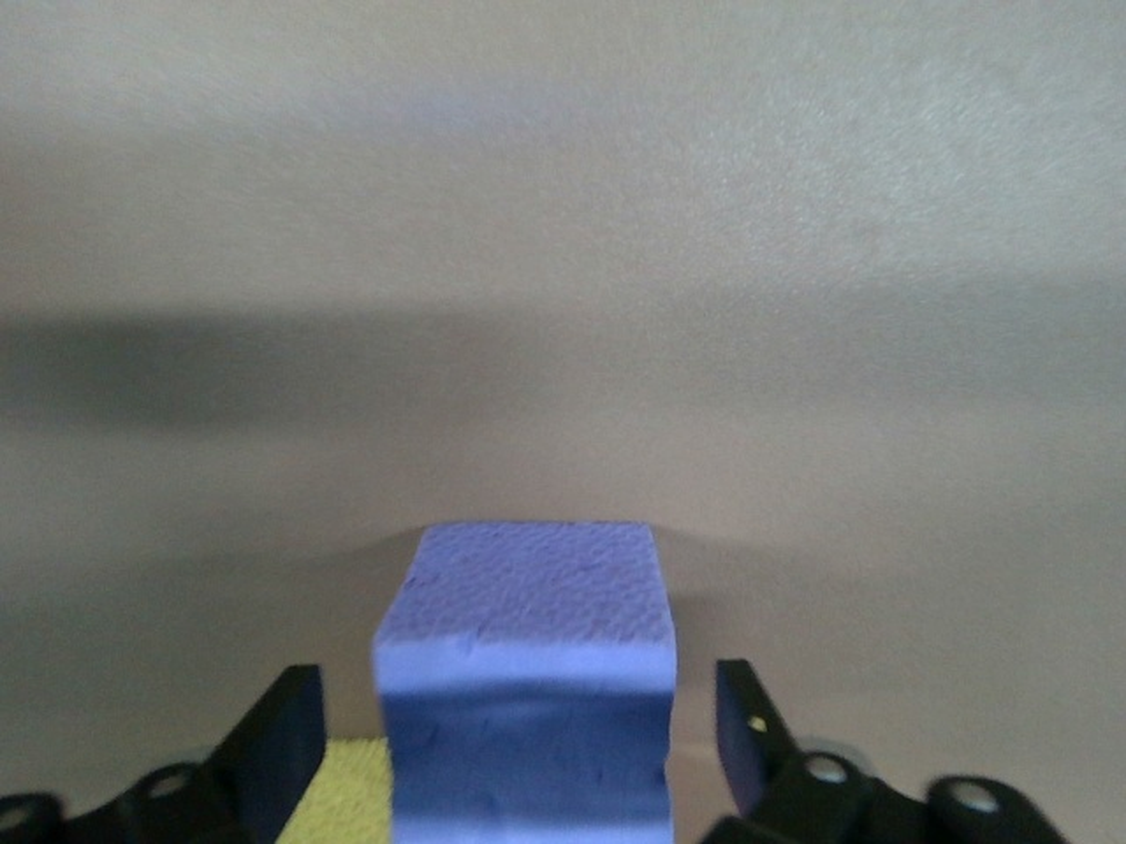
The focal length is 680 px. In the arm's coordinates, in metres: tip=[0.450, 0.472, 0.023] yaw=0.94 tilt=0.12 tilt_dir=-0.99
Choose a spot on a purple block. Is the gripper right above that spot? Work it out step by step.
Purple block: pixel (525, 642)
Where the gripper would land: (522, 672)
Error right in the picture ≈ 0.004 m
Error up in the picture ≈ 0.027 m
Picture right, in the arm's axes = (cos(yaw), sin(yaw)) = (cos(0.94), sin(0.94)) = (0.590, 0.808)
Picture up, in the arm's axes = (-sin(yaw), cos(yaw)) = (-0.808, 0.590)
Move = error right * picture right + error up * picture up = 0.004 * (0.590, 0.808) + 0.027 * (-0.808, 0.590) = (-0.019, 0.019) m
Target = tip + move = (0.450, 0.472) + (-0.019, 0.019) = (0.431, 0.491) m
Distance to move = sqrt((-0.019)^2 + 0.019^2) = 0.027 m
Lined up (within 0.02 m)? 0.027 >= 0.02, so no
